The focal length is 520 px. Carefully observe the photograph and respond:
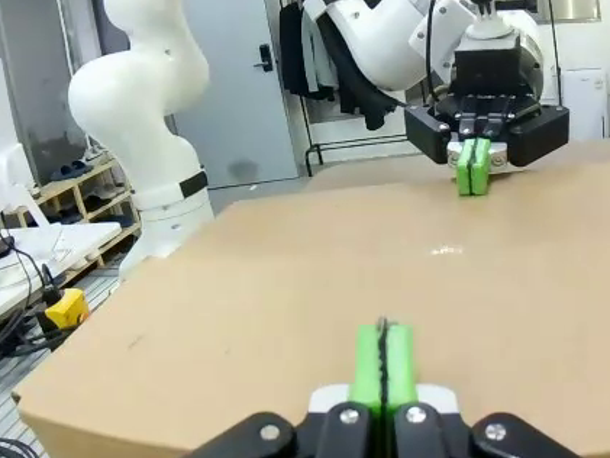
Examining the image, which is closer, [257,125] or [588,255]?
[588,255]

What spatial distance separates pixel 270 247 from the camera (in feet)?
0.902

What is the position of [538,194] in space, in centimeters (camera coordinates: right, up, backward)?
(13.8, 2.0, -28.3)

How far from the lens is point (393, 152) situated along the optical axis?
4.113m

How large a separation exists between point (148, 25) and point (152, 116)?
13.2 cm

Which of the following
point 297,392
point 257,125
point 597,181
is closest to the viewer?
point 297,392

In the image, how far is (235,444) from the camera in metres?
0.096

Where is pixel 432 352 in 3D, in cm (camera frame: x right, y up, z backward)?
(4.0, -4.0, -15.8)

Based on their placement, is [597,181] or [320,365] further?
[597,181]

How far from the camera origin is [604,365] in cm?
12.9

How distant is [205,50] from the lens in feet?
12.779

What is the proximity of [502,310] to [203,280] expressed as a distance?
0.141 m

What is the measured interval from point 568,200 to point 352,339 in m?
0.167

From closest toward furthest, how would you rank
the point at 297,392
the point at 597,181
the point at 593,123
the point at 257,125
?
the point at 297,392
the point at 597,181
the point at 593,123
the point at 257,125

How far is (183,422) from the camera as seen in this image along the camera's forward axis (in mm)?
151

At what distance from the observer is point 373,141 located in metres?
4.125

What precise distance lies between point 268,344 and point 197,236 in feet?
0.541

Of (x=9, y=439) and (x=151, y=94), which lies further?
(x=151, y=94)

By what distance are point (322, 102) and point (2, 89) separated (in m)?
3.189

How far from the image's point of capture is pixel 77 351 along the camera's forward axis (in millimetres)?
204

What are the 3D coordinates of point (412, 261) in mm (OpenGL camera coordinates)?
(46, -14, -220)

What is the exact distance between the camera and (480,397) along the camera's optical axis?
0.438 ft

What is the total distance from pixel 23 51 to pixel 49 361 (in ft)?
10.846
